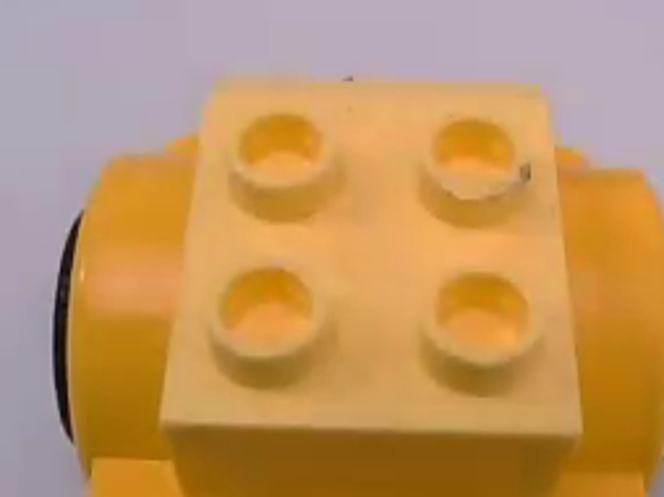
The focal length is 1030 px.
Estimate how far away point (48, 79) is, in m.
0.157
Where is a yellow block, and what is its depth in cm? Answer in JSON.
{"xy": [372, 372], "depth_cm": 8.1}
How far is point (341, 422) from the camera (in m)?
0.079
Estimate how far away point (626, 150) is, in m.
0.149
